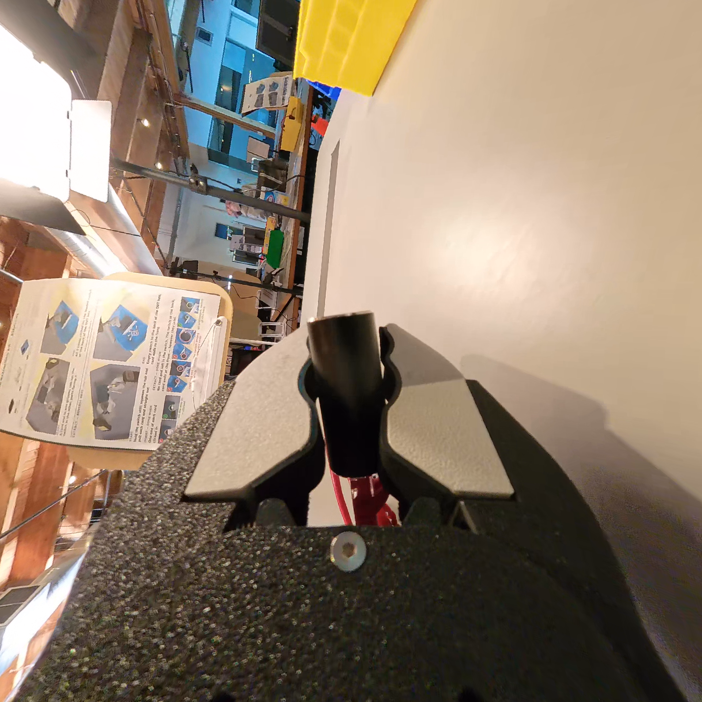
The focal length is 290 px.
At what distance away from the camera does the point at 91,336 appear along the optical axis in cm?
50.9

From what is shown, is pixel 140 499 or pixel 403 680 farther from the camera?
pixel 140 499

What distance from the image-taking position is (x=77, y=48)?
0.504 meters

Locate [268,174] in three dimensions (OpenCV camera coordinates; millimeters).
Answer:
(-814, -1747, 2922)

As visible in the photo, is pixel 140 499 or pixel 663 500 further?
pixel 663 500

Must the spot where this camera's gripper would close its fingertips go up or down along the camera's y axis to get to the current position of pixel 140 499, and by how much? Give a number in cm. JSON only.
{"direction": "down", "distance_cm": 4.1}

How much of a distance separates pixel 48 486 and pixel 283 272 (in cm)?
490.4

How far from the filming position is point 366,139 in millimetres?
398

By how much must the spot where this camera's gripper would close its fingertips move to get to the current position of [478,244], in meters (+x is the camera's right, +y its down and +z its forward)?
(0.078, -0.055, 0.036)

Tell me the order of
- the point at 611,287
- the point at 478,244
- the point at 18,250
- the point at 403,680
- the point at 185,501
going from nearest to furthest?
the point at 403,680, the point at 185,501, the point at 611,287, the point at 478,244, the point at 18,250

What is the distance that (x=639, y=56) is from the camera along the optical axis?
11.3cm

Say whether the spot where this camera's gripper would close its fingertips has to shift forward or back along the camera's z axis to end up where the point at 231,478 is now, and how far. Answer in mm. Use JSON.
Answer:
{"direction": "back", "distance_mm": 79}

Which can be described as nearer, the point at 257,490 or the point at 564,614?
the point at 564,614

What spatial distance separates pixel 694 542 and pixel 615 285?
0.275 feet

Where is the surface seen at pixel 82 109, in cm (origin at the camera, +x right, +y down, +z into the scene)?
(-49.9, -45.0, 54.8)

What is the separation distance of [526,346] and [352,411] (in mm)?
98

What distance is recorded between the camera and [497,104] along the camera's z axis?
18.0 centimetres

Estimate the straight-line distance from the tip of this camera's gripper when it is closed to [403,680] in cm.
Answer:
11.8

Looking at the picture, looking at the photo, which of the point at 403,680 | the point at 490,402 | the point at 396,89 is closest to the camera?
the point at 403,680

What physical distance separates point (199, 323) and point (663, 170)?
576 mm

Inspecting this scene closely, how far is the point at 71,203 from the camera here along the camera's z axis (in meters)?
3.331

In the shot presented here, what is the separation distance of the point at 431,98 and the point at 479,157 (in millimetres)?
113

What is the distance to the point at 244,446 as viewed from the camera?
72 mm

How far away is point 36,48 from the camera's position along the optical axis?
0.467 meters

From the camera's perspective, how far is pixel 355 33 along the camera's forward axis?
32.4 cm

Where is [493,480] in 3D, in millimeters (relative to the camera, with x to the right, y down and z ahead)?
(31, 29, 65)
